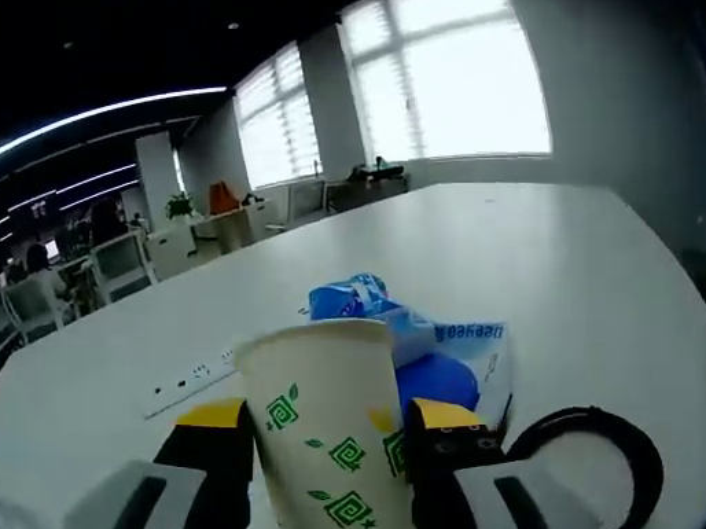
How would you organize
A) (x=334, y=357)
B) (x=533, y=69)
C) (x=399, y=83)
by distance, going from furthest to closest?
(x=399, y=83) > (x=533, y=69) > (x=334, y=357)

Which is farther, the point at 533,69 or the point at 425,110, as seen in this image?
the point at 425,110

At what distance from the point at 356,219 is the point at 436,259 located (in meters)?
0.57

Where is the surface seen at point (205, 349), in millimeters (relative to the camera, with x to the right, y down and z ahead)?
(-203, 118, 354)

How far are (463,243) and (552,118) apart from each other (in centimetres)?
178.8

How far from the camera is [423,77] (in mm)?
2077

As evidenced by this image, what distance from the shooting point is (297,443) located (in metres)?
0.08

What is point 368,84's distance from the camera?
8.048ft

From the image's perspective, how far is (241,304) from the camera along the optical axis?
0.49 m

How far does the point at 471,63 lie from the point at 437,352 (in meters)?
2.40

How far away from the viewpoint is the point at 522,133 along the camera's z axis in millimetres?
1739

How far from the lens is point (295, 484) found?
79 millimetres

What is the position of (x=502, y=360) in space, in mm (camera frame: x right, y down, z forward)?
(126, 80, 213)

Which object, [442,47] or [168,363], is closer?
[168,363]

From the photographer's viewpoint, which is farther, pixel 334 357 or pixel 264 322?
pixel 264 322

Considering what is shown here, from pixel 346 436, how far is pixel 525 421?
0.576 feet

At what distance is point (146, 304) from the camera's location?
1.870 feet

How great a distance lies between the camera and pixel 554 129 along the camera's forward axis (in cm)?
153.0

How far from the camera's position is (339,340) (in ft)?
0.33

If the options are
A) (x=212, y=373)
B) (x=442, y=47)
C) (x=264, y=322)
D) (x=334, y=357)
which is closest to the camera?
(x=334, y=357)

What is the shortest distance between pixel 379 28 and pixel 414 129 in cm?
112.8

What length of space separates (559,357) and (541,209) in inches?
30.12

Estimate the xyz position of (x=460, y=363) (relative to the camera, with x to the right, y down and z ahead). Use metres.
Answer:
(0.094, 0.085, 0.229)
